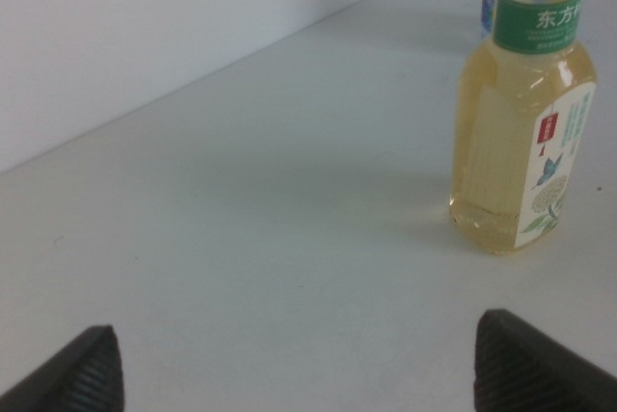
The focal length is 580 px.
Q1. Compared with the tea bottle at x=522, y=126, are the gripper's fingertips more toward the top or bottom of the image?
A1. The gripper's fingertips are nearer the bottom of the image than the tea bottle at x=522, y=126.

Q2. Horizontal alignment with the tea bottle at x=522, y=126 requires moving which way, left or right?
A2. I'd say right.

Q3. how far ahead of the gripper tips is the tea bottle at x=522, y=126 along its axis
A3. 0.194 metres.

